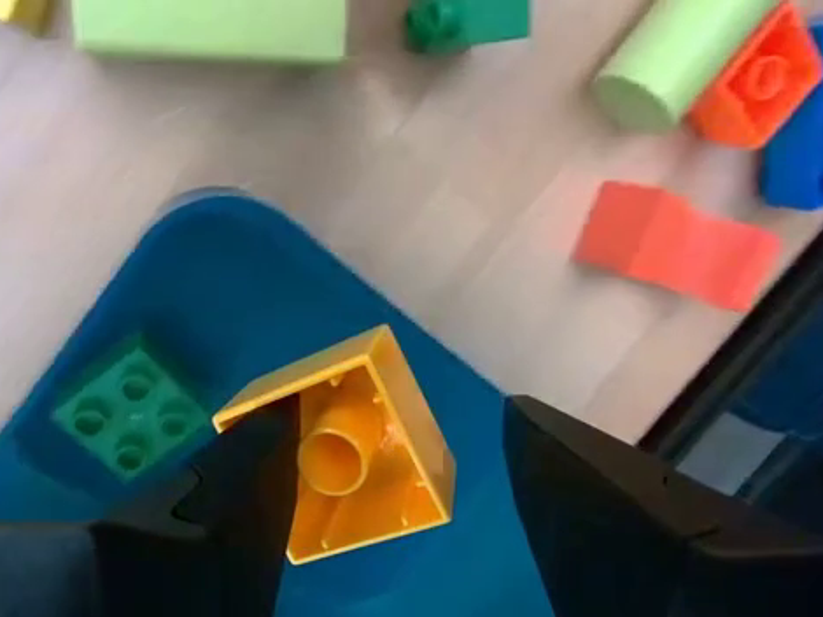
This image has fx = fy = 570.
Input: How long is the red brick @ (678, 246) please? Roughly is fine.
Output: ~3 inches.
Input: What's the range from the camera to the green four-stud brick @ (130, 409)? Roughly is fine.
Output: ~6 inches.
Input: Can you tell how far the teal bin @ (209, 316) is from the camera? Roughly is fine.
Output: ~7 inches.
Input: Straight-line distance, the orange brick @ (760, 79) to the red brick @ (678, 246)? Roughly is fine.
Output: ~2 inches.
